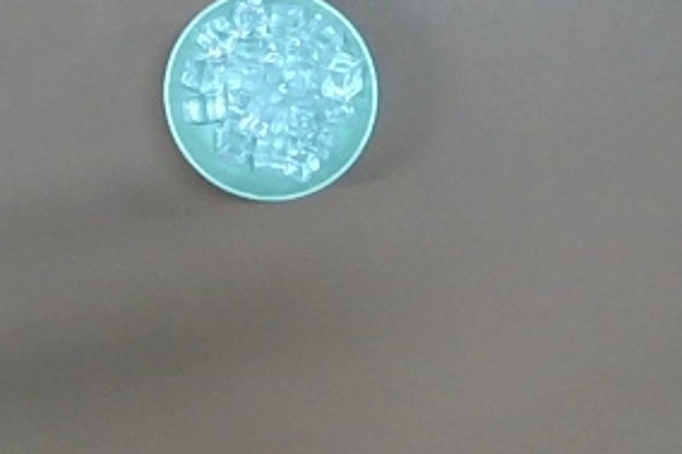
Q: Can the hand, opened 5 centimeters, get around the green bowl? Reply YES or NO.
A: NO
